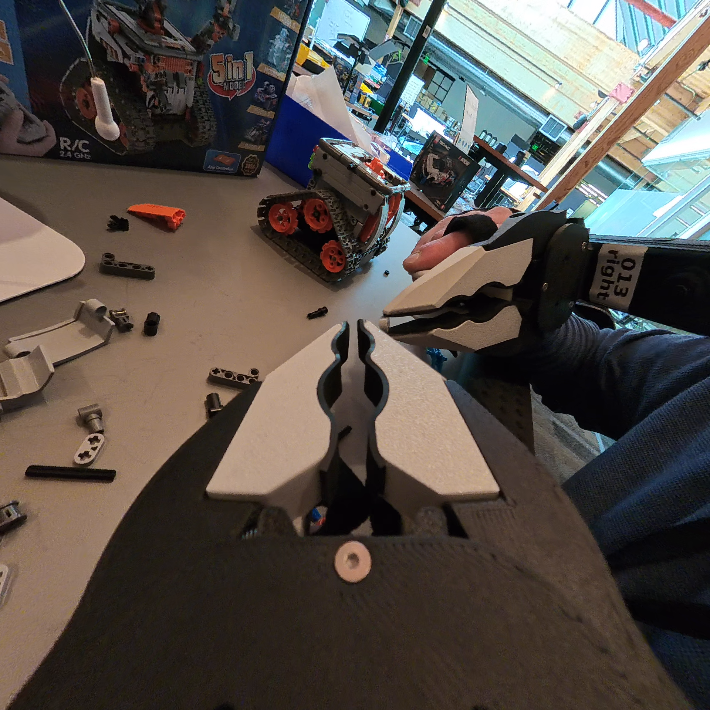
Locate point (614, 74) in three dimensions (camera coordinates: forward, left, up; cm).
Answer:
(424.4, -370.1, 400.2)

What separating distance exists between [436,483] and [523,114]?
6.728m

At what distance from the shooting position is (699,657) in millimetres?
161

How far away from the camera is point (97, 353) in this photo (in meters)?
0.177

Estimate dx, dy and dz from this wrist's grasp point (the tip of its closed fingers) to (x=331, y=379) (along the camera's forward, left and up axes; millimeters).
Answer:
(-51, 8, -24)

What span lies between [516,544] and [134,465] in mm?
172

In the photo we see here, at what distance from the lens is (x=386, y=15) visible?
489.1cm

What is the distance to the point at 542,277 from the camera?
0.189m

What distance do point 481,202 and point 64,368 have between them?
9.302 ft

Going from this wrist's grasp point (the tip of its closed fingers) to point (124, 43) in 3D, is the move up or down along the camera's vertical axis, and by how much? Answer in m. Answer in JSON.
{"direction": "up", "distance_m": 0.242}

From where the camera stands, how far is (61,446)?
0.142 meters

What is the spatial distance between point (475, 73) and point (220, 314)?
684.4 centimetres

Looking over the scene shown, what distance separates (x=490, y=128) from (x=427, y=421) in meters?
6.591

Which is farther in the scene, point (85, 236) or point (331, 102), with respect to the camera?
point (331, 102)

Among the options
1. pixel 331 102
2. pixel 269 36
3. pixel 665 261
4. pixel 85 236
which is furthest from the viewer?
pixel 331 102

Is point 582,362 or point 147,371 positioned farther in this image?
point 582,362

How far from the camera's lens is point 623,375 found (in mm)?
330

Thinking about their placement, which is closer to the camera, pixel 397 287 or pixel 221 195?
pixel 221 195

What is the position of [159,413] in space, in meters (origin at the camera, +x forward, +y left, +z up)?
(0.172, 0.113, -0.034)

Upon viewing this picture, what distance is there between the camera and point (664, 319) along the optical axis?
0.168 metres

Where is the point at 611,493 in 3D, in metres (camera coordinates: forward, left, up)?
(0.251, -0.216, -0.117)

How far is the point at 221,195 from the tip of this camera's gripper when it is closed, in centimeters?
32.7

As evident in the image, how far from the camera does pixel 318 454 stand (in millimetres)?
72

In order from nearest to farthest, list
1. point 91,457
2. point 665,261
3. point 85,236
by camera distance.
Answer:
1. point 91,457
2. point 665,261
3. point 85,236

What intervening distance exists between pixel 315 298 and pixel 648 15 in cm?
656.0

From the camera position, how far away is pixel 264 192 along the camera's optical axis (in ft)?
1.425

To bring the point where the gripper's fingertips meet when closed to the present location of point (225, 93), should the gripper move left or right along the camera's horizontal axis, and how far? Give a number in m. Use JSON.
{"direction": "left", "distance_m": 0.144}
